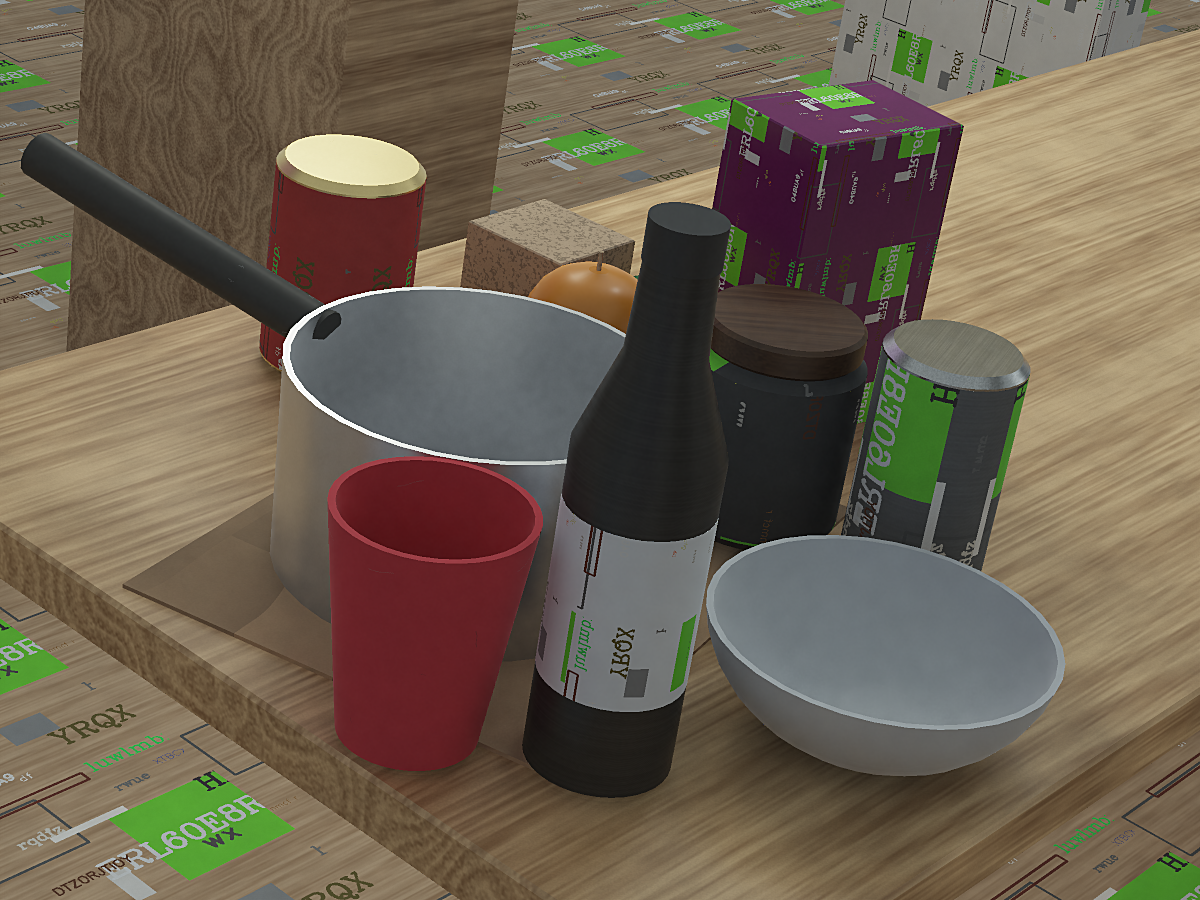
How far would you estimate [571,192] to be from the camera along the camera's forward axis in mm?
3365

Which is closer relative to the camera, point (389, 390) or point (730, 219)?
point (389, 390)

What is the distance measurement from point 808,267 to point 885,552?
0.626 ft

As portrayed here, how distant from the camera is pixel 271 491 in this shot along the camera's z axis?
3.788 feet

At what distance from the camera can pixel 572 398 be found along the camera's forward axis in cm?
115.7

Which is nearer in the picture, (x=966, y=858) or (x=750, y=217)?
(x=966, y=858)

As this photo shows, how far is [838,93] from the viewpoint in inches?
49.92

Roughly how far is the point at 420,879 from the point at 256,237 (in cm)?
74.1

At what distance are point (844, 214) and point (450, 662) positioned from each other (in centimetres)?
38.5

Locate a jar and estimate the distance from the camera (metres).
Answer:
(785, 409), 1.126 metres

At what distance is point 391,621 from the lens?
932 mm

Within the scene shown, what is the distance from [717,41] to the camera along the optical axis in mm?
4044

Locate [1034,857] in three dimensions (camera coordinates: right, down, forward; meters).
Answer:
(0.371, 0.348, 2.149)

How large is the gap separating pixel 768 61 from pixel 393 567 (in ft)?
10.367

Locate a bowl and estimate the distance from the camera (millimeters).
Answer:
(880, 652), 1087 millimeters

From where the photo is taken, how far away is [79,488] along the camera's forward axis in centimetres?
113.2

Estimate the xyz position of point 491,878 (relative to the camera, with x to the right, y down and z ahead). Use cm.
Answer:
(-4.0, 15.9, 93.5)

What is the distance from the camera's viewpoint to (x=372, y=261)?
1224 mm

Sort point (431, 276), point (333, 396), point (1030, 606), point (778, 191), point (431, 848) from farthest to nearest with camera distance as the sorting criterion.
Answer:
point (431, 276) → point (778, 191) → point (333, 396) → point (1030, 606) → point (431, 848)
